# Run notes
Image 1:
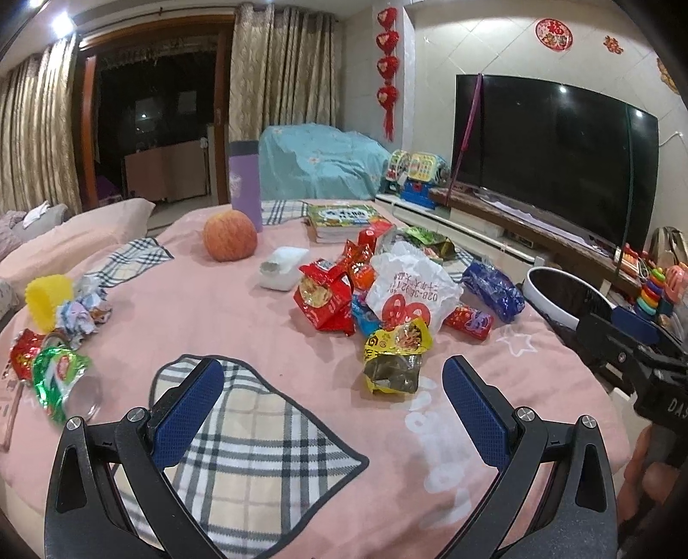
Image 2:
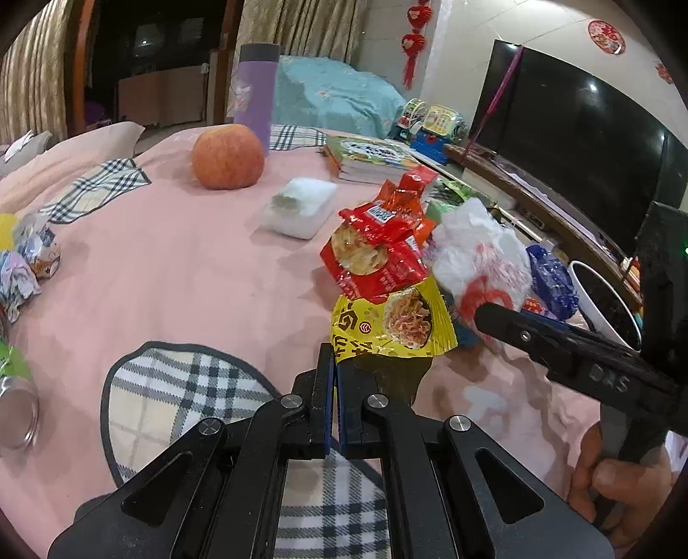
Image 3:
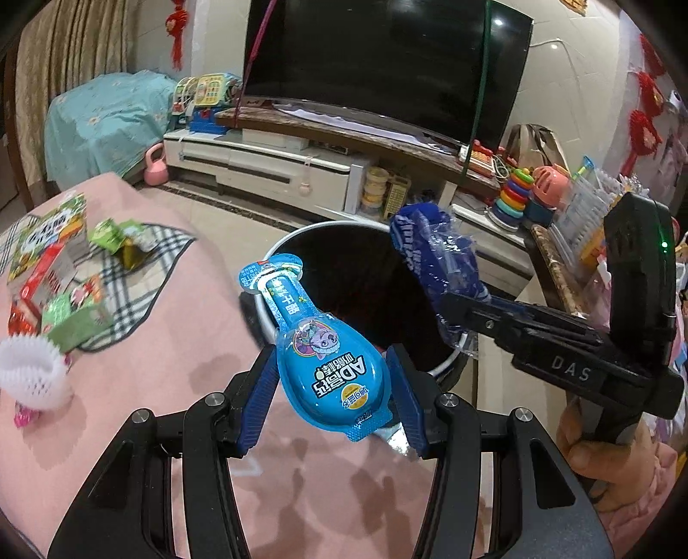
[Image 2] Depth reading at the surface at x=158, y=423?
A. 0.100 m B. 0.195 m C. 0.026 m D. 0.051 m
A.
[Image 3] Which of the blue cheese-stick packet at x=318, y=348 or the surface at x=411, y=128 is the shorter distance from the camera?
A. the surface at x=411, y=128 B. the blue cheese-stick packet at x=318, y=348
B.
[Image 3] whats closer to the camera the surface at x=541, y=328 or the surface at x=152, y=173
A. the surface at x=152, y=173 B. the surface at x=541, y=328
B.
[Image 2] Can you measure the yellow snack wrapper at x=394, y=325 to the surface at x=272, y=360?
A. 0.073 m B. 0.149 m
A.
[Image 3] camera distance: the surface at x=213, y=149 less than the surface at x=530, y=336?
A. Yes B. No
B.
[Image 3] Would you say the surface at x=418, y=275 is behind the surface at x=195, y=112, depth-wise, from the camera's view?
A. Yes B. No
B.
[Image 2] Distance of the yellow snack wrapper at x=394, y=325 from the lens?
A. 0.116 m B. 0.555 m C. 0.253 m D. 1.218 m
A.
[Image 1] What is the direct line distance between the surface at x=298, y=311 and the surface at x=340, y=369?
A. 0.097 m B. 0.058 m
A.
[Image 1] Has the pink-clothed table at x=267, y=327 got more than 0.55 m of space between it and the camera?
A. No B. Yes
A.
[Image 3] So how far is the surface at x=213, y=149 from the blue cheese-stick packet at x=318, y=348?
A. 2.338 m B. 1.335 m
B.
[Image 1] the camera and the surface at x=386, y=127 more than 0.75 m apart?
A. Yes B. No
A.
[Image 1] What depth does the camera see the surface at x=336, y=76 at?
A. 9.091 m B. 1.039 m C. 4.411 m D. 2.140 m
D.
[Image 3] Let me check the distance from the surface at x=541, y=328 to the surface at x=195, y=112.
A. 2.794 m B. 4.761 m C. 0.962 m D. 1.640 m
D.
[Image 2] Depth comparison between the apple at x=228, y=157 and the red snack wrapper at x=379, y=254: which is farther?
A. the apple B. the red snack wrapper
A.
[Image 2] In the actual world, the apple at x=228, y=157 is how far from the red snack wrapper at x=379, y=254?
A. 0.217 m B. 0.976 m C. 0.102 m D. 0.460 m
A.
